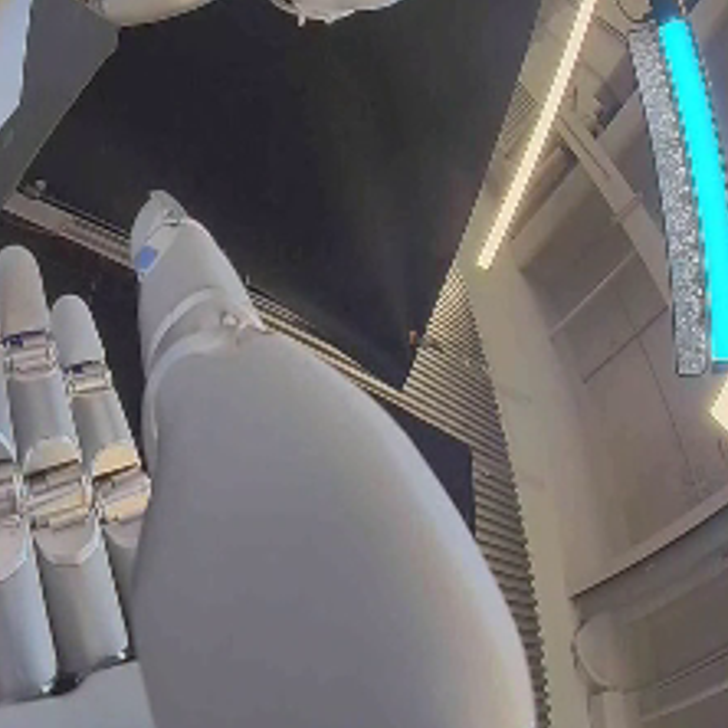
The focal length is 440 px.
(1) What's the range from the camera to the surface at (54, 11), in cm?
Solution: 30.2
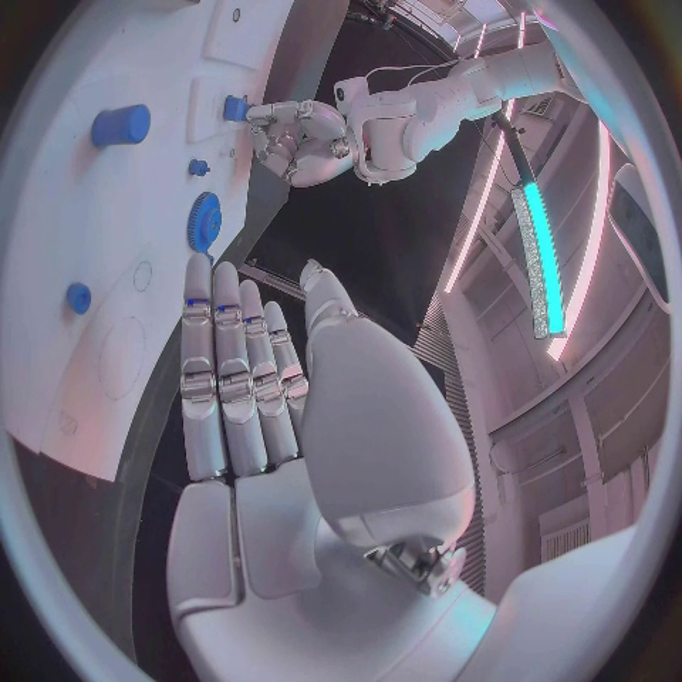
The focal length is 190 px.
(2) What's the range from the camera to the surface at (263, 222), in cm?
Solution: 50.6
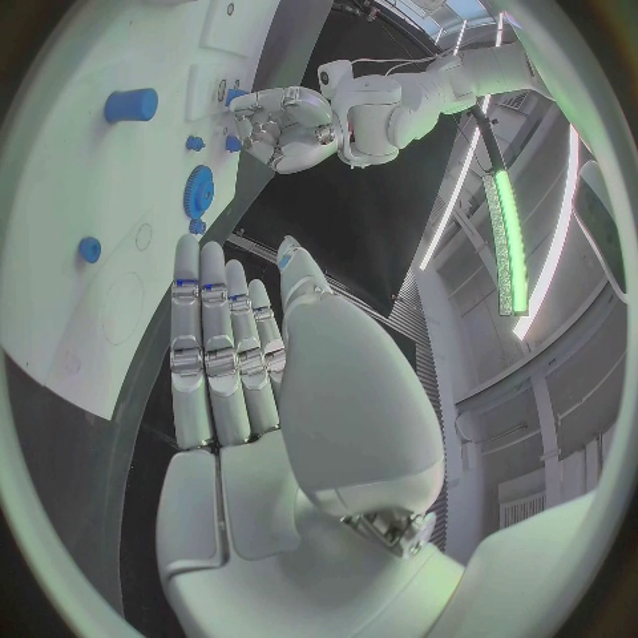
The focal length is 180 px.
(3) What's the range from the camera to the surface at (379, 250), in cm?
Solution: 119.9
